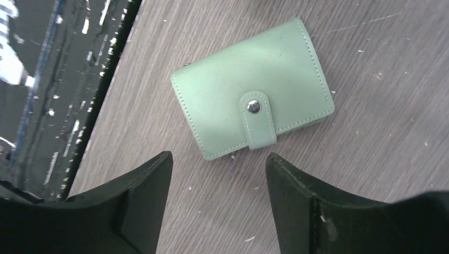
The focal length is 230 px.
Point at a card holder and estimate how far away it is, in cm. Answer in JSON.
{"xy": [253, 93], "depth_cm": 16.5}
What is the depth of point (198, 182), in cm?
20.5
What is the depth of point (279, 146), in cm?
18.9
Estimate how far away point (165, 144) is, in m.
0.205
